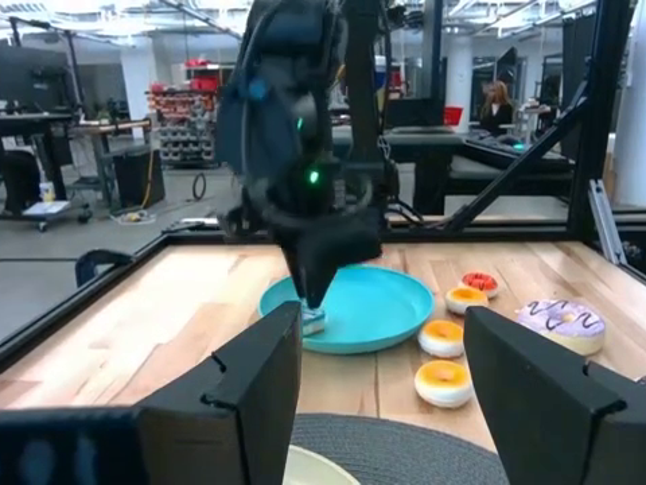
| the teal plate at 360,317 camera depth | 18.5 inches |
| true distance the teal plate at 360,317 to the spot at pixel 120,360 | 9.3 inches |
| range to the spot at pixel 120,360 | 16.2 inches |
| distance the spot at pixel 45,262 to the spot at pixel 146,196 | 43.4 inches |
